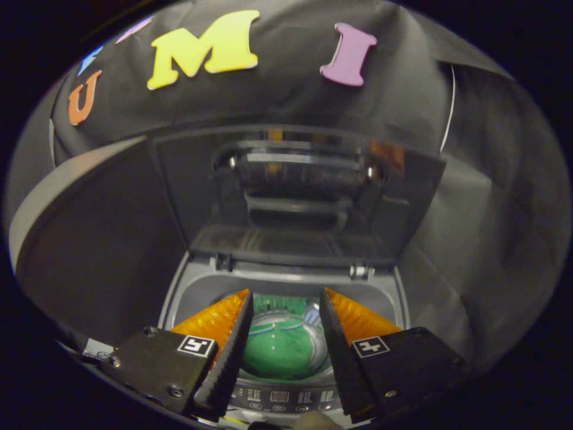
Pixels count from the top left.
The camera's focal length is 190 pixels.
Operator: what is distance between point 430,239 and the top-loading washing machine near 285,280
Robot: 50.6 centimeters
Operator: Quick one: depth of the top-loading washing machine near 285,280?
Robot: 27.6 centimeters
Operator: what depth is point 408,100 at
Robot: 38.9 centimeters
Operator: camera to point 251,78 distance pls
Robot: 39.6 centimeters
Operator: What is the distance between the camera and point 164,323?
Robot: 19.5 centimeters
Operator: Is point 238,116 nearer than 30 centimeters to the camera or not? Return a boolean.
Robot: False
